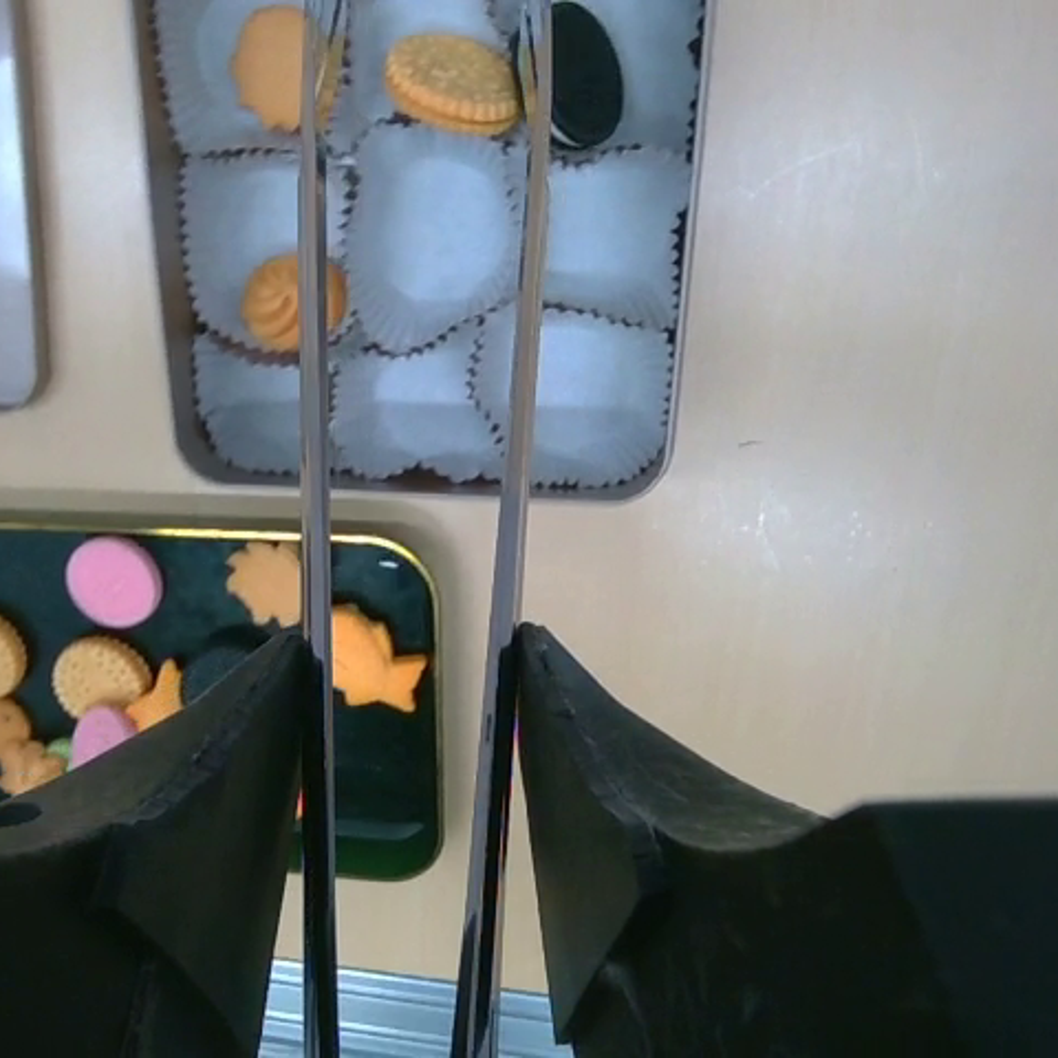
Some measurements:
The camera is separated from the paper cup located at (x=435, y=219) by 0.311 m.
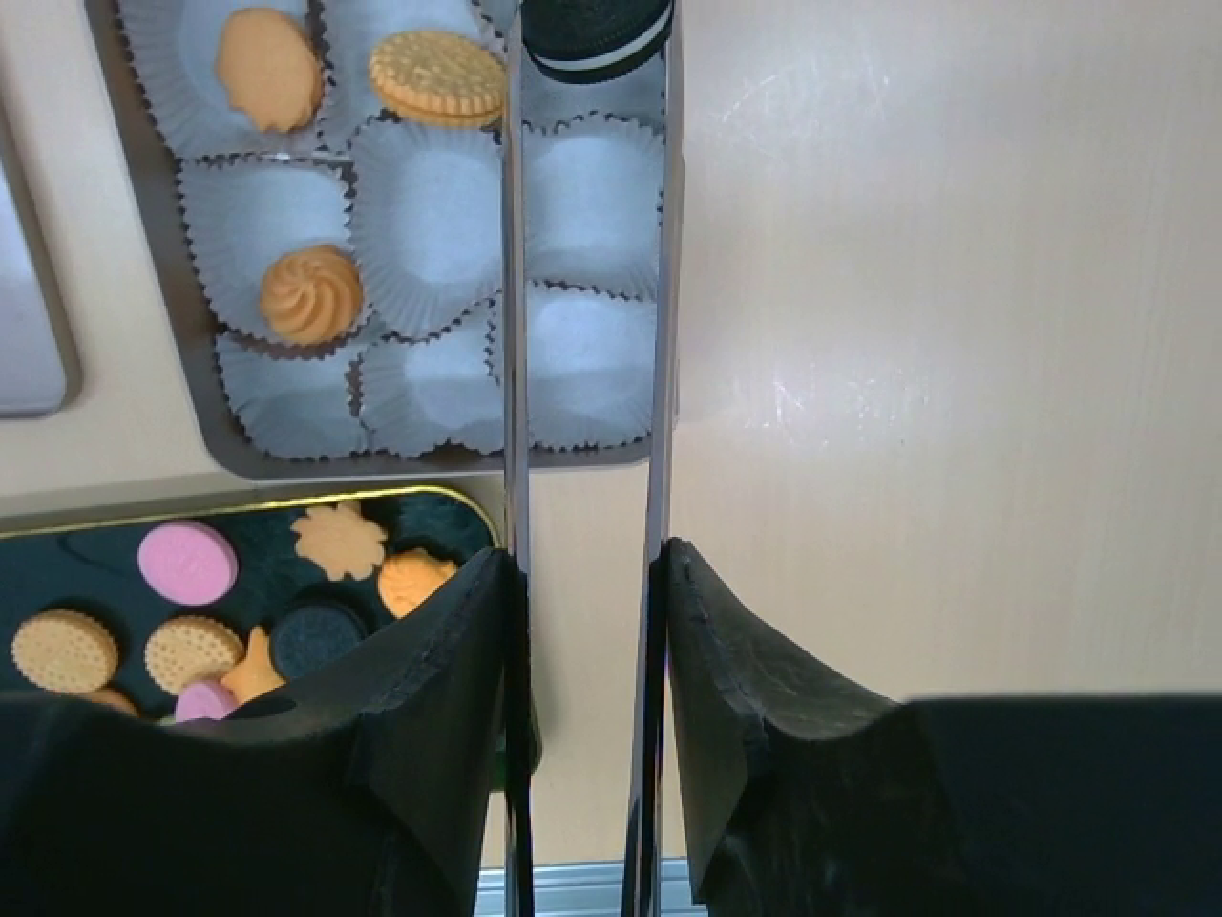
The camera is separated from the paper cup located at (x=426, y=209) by 0.288 m.
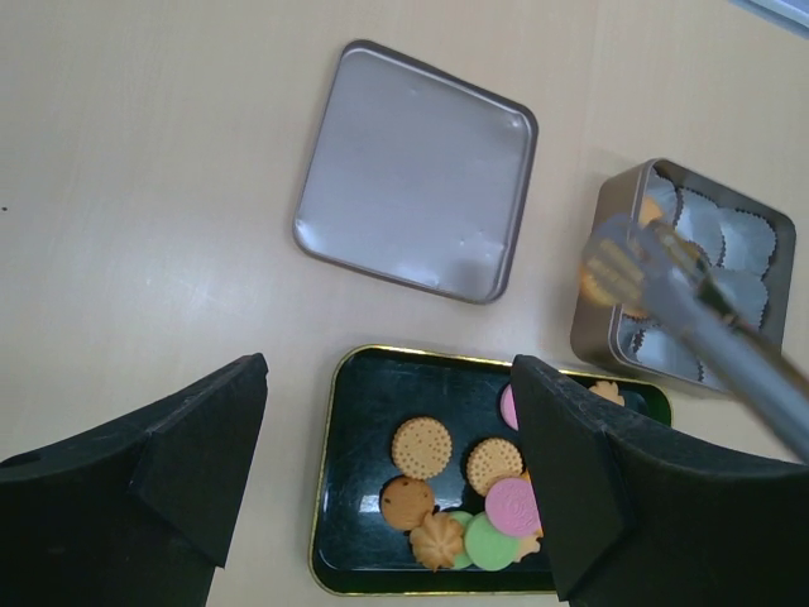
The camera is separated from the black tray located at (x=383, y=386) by 0.391 m.
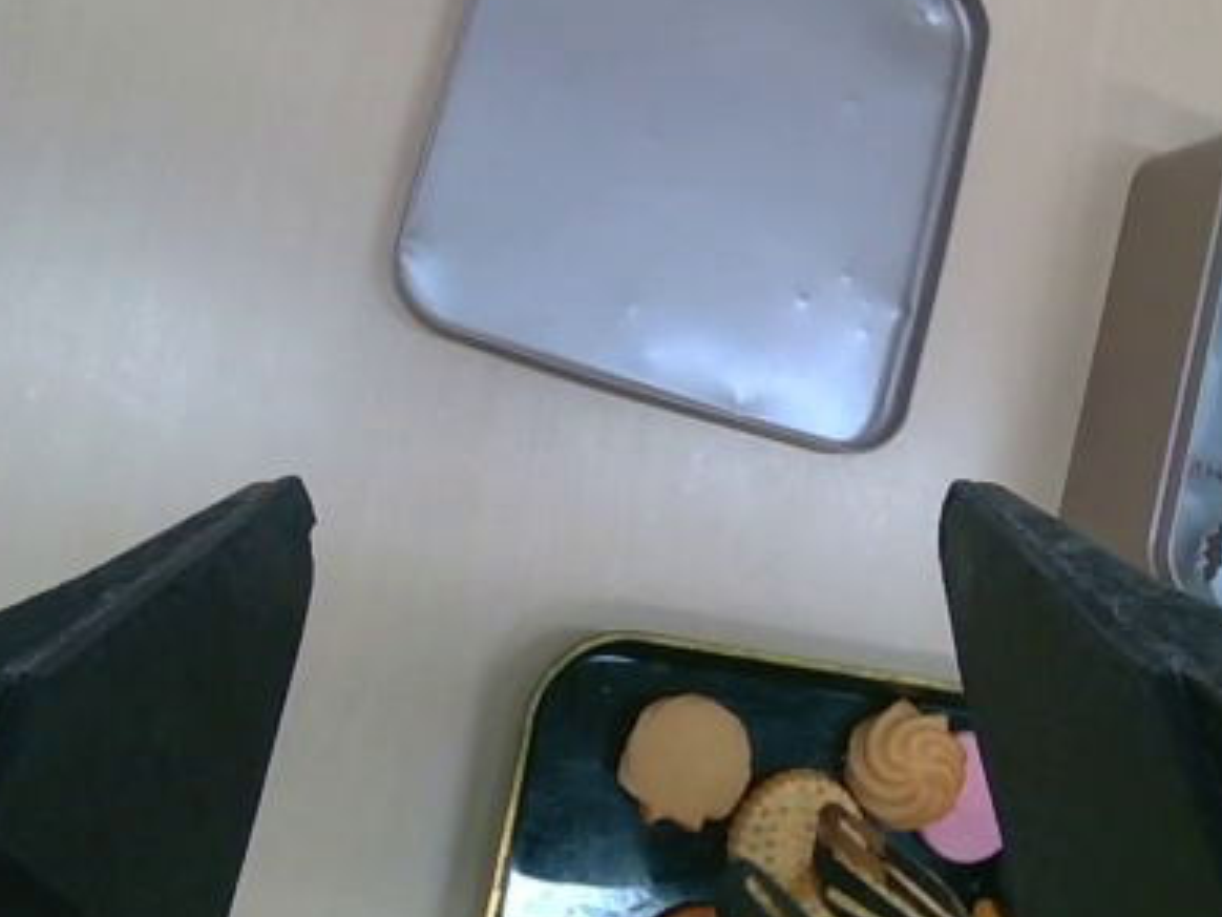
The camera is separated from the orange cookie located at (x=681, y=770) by 0.391 m.
